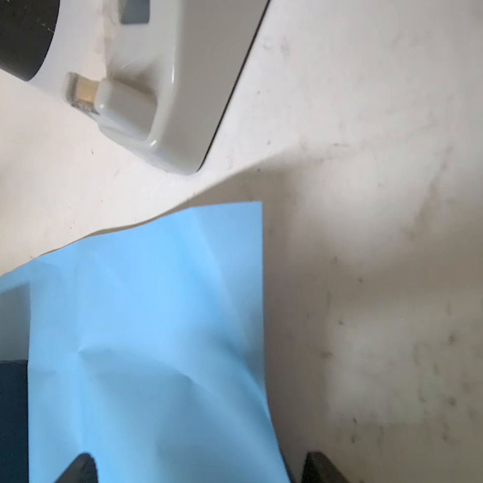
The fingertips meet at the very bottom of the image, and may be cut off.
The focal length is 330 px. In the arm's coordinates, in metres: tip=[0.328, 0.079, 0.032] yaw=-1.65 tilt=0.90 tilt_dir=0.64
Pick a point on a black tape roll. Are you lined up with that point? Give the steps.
Black tape roll: pixel (11, 26)
Where the gripper would land if lowered straight down: (237, 452)
Error right in the image ≈ -0.169 m
Error up in the image ≈ 0.246 m
Image right, in the arm's axes = (cos(yaw), sin(yaw)) = (cos(-1.65), sin(-1.65)) = (-0.079, -0.997)
Image up, in the arm's axes = (-sin(yaw), cos(yaw)) = (0.997, -0.079)
Move = error right × image right + error up × image up = -0.169 × (-0.079, -0.997) + 0.246 × (0.997, -0.079) = (0.259, 0.149) m
New position = tip + move = (0.328, 0.079) + (0.259, 0.149) = (0.587, 0.228) m
Distance to move = √(0.259² + 0.149²) = 0.299 m
Lined up (within 0.02 m)? 0.299 ≥ 0.02, so no
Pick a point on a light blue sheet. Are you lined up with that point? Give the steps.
Light blue sheet: pixel (132, 315)
Where the gripper would land if lowered straight down: (237, 452)
Error right in the image ≈ -0.051 m
Error up in the image ≈ 0.046 m
Image right, in the arm's axes = (cos(yaw), sin(yaw)) = (cos(-1.65), sin(-1.65)) = (-0.079, -0.997)
Image up, in the arm's axes = (-sin(yaw), cos(yaw)) = (0.997, -0.079)
Move = error right × image right + error up × image up = -0.051 × (-0.079, -0.997) + 0.046 × (0.997, -0.079) = (0.050, 0.047) m
New position = tip + move = (0.328, 0.079) + (0.050, 0.047) = (0.378, 0.126) m
Distance to move = √(0.050² + 0.047²) = 0.069 m
Lined up (within 0.02 m)? 0.069 ≥ 0.02, so no
